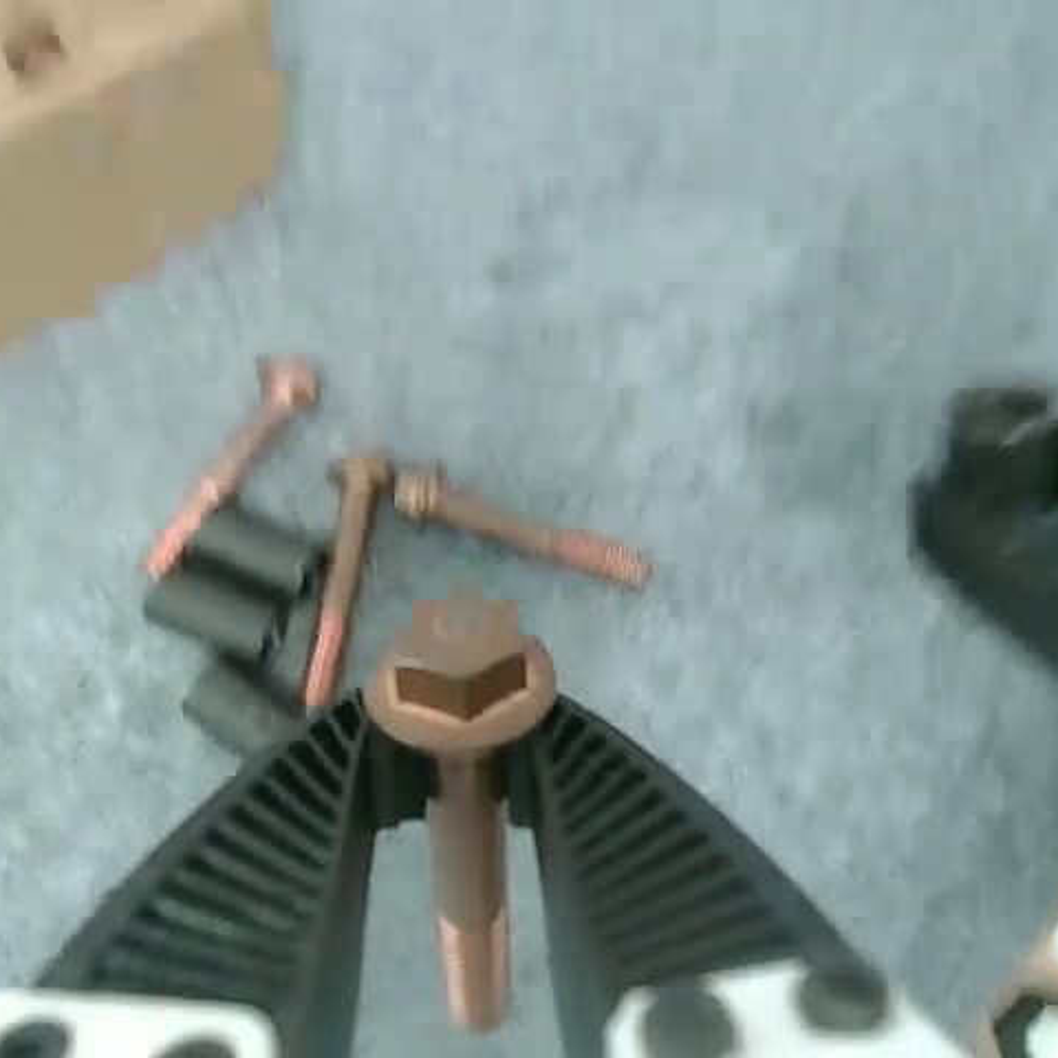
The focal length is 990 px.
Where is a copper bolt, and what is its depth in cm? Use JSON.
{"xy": [422, 494], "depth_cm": 27.8}
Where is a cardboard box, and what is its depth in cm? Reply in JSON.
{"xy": [16, 153], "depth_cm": 25.6}
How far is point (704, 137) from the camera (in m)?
0.351
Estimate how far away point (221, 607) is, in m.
0.262
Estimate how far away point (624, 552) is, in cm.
28.2
